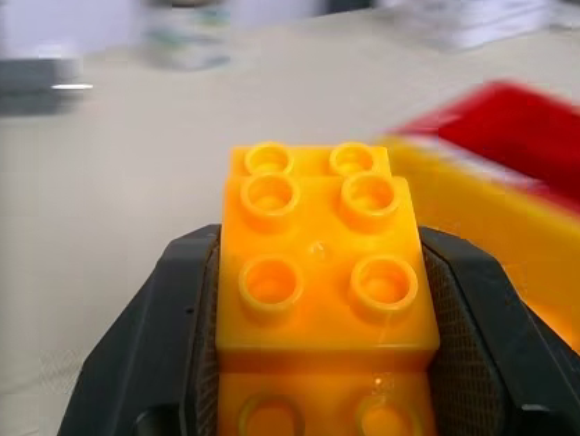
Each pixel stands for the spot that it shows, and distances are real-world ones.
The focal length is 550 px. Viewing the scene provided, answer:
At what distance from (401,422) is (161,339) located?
0.035 metres

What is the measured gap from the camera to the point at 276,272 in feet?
0.262

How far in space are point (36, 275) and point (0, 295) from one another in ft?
0.067

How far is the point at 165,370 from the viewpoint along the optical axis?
0.061 metres

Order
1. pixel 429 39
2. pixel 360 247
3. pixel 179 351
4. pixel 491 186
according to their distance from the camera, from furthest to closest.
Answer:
pixel 429 39 → pixel 491 186 → pixel 360 247 → pixel 179 351

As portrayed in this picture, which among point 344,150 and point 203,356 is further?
point 344,150

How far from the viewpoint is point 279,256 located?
0.079 meters

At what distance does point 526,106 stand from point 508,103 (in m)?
0.010

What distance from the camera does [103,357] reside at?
65mm

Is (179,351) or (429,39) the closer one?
(179,351)

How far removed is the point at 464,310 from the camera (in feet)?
0.233

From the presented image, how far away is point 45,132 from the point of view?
40.9cm

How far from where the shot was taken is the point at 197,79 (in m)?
0.497

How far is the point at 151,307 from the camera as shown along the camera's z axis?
0.231ft

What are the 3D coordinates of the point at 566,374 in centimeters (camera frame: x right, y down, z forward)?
(3.1, 1.7, 6.3)

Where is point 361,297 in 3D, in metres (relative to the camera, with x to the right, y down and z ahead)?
(0.010, 0.011, 0.075)

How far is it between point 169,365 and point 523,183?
22.1 centimetres

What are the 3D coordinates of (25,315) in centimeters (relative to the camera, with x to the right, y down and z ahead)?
(-12.9, 4.8, 26.2)

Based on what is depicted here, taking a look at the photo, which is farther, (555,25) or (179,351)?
(555,25)

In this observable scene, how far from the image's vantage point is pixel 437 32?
1.964ft

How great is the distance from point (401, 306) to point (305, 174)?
34mm

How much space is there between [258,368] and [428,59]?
1.783 feet

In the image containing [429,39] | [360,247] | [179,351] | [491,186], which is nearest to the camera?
[179,351]
